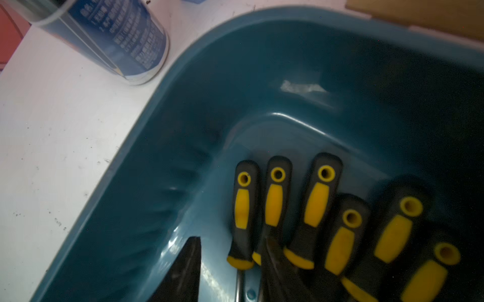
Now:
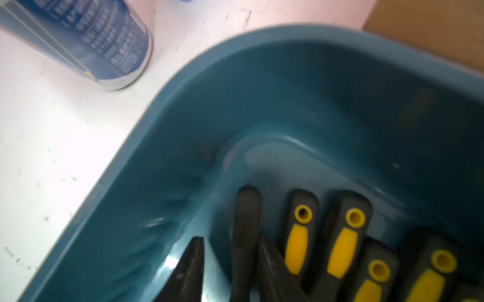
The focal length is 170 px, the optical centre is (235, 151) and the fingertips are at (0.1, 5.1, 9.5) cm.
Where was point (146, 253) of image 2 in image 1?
[162, 217]
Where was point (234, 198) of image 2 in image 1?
[236, 171]
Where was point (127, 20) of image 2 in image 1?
[148, 23]
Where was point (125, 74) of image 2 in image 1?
[147, 70]
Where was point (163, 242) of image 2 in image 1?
[176, 209]
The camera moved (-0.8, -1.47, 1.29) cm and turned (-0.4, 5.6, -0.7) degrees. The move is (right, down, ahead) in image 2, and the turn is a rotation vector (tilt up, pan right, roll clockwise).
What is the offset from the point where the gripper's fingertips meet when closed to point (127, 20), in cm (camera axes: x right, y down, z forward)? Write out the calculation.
In image 1: (148, 23)
Lens distortion: small
With the camera's turn undone = (148, 23) rotated by (0.4, -5.6, 0.7) degrees = (127, 12)
Disparity in y = 12 - 20 = -8 px, too small to triangulate
Estimated depth ≈ 11.8 cm
Right of the camera ≈ -7.5 cm
Down from the camera ≈ -8.5 cm
Offset = (right, down, depth) - fingertips = (-7.5, -8.5, 11.8) - (0.1, 5.1, 9.5) = (-7.6, -13.6, 2.3) cm
Between the fingers? no
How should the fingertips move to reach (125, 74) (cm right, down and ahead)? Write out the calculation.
In image 1: (147, 70)
Lens distortion: small
With the camera's turn undone = (147, 70) rotated by (0.4, -5.6, 0.7) degrees = (125, 63)
Disparity in y = 63 - 74 = -11 px
Pixels from centre = 63 - 151 = -88 px
Depth = (focal length * move down - pixels from centre * move ahead) / disparity = (170 * (-1.47) - (-88) * 1.29) / (-11) = (-249.9 - (-113.52)) / (-11) = -136.38 / (-11) = 12.4 cm
Right of the camera ≈ -8.0 cm
Down from the camera ≈ -5.2 cm
Offset = (right, down, depth) - fingertips = (-8.0, -5.2, 12.4) - (0.1, 5.1, 9.5) = (-8.1, -10.3, 2.9) cm
Between the fingers? no
